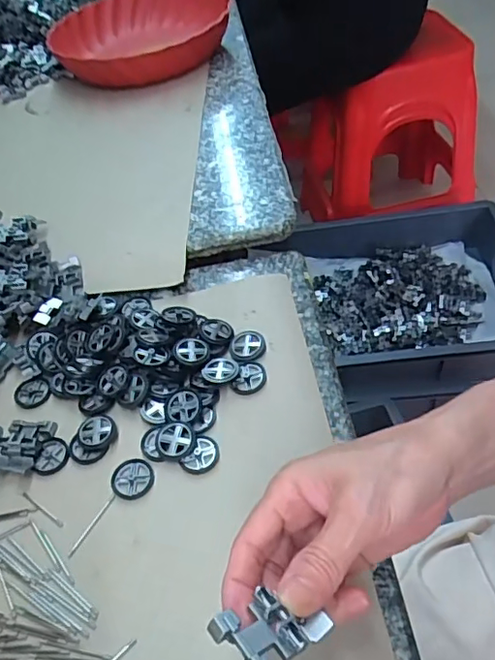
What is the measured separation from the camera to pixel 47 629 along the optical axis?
30.3cm

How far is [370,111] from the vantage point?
118.0 centimetres

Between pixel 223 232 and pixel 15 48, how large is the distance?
50.5 centimetres

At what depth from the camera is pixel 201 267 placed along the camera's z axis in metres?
0.494

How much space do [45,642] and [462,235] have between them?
1.167m

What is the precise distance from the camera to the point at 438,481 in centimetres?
25.3

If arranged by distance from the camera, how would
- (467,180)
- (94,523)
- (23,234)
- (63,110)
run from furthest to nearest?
(467,180) → (63,110) → (23,234) → (94,523)

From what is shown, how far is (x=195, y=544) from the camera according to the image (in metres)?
0.326

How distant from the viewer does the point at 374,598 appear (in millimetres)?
291

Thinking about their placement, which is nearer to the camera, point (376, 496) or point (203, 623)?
point (376, 496)

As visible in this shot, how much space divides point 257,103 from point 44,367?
0.394 meters

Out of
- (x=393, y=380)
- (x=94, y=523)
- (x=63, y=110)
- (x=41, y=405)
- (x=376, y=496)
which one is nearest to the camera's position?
(x=376, y=496)

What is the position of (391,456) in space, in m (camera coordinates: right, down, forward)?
(0.067, 0.059, 0.253)

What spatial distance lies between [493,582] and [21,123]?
28.31 inches

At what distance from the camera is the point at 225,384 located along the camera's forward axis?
394 mm

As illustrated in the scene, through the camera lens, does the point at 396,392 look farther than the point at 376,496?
Yes

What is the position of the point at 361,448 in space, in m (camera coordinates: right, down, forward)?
(0.055, 0.057, 0.260)

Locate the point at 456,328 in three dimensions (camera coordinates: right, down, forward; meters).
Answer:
(0.427, -0.003, 1.117)

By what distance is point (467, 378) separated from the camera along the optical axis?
41.09 inches

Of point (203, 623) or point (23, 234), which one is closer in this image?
point (203, 623)

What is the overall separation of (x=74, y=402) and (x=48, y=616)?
0.149 meters

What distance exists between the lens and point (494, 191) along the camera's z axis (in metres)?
1.600

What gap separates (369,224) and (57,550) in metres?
1.051
